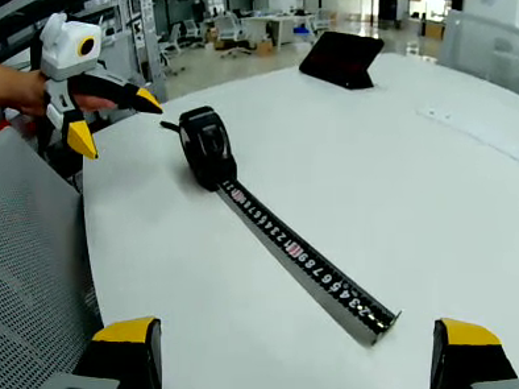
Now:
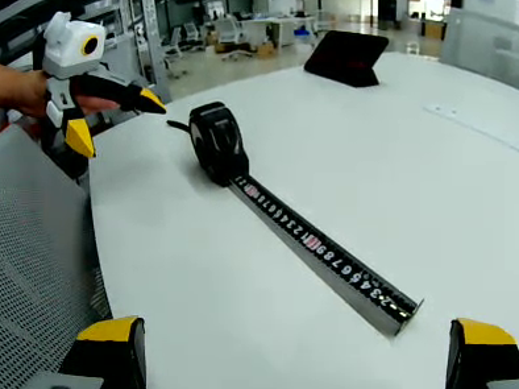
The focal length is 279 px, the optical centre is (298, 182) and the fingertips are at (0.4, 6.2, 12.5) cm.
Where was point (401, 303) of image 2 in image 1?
[378, 313]
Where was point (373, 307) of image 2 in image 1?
[351, 317]
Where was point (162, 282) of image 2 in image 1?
[151, 287]
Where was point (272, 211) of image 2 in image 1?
[257, 217]
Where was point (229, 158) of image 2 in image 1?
[217, 163]
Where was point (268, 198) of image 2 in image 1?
[253, 204]
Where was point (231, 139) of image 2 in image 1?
[218, 144]
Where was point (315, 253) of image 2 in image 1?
[297, 261]
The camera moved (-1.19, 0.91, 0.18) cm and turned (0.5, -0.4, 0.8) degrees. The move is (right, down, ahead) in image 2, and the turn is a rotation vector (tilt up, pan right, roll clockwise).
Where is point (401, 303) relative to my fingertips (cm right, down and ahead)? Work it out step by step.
Match in image 1: (378, 313)
Lens distortion: too large to triangulate
Estimated depth ≈ 17.1 cm
Right of the camera ≈ 7.1 cm
Down from the camera ≈ 8.3 cm
From the fingertips = (right, down, depth) - fingertips = (7.1, 8.3, 17.1) - (0.4, 6.2, 12.5) = (6.7, 2.1, 4.6) cm
Between the fingers? no
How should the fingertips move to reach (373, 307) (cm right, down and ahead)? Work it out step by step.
Match in image 1: (351, 317)
Lens distortion: too large to triangulate
Estimated depth ≈ 17.5 cm
Right of the camera ≈ 5.2 cm
Down from the camera ≈ 8.7 cm
From the fingertips = (right, down, depth) - fingertips = (5.2, 8.7, 17.5) - (0.4, 6.2, 12.5) = (4.8, 2.5, 5.0) cm
Between the fingers? no
